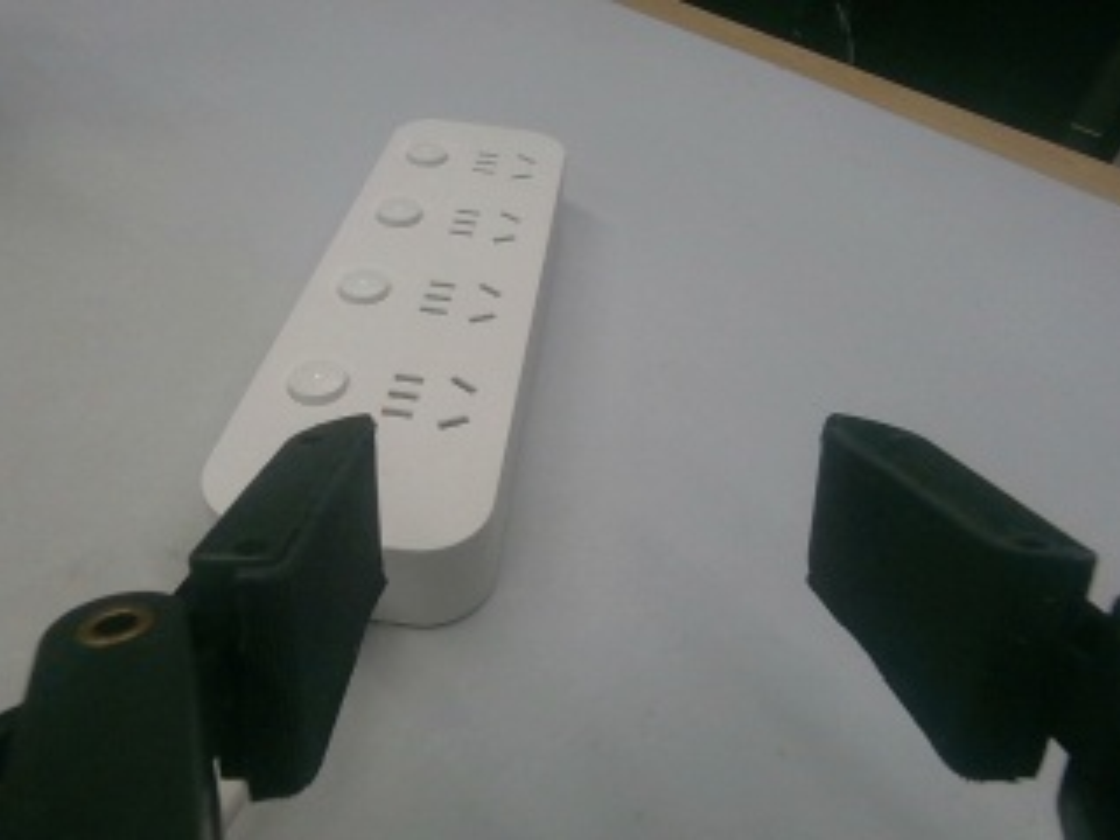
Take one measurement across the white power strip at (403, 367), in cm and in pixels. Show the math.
Actual size ≈ 6.7 cm
Edge pixels: (274, 346), (520, 387)
Size in the image = √((520 − 274)² + (387 − 346)²) = 249 px
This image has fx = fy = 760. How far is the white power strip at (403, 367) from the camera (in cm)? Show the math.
Distance from the camera = focal length × actual size / size in the image = 760 × 6.7 / 249 = 20.4 cm
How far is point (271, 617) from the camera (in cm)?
6.7
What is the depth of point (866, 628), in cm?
8.6
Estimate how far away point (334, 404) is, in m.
0.19
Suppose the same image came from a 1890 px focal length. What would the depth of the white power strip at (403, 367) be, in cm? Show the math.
Distance from the camera = focal length × actual size / size in the image = 1890 × 6.7 / 249 = 50.9 cm
